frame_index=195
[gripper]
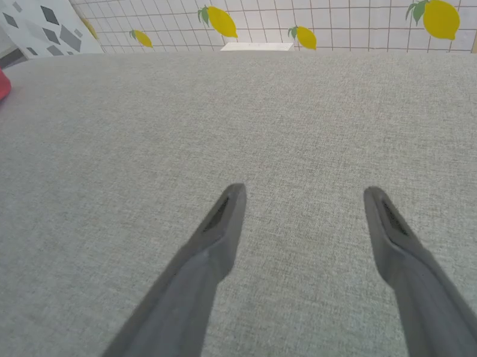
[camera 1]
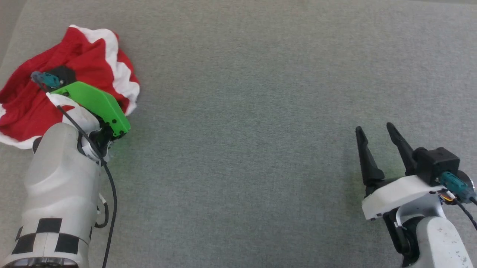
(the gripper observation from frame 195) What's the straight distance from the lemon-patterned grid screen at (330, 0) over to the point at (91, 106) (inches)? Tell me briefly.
I get 24.3 inches.
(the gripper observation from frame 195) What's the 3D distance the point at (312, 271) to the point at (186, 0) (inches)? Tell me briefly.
It's about 36.6 inches.
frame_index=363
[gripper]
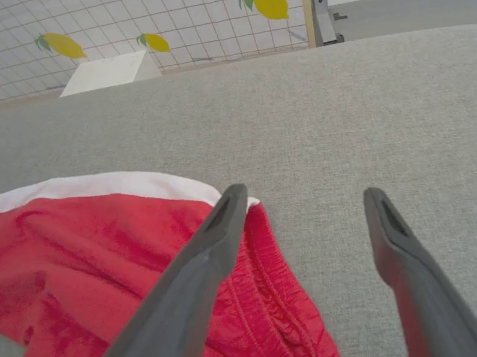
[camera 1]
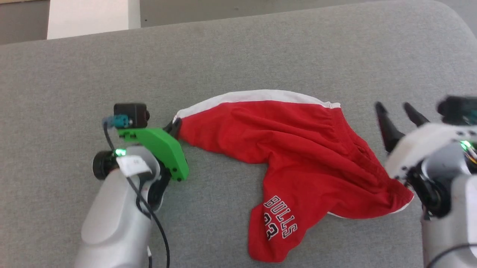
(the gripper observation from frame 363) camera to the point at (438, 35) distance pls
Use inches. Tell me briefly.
I'd estimate 11.4 inches.
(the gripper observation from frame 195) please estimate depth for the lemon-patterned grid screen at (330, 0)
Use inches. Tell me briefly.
About 26.2 inches.
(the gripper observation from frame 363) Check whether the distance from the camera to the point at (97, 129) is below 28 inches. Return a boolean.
True
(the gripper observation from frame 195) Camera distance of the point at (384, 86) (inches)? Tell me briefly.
Estimated at 8.6 inches.
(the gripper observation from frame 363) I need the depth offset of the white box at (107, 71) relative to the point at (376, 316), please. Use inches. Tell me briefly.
27.9 inches behind.
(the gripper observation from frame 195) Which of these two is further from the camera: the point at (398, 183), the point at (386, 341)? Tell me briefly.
I think the point at (398, 183).
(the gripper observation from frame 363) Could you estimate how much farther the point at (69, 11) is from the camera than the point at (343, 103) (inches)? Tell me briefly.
The point at (69, 11) is 21.4 inches farther back.
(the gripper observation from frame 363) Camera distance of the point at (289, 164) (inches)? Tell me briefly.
That's 9.5 inches.
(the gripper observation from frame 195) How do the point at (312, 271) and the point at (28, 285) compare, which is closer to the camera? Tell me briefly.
Looks like the point at (312, 271).
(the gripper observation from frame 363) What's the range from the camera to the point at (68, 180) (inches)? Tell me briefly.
The point at (68, 180) sits about 11.3 inches away.
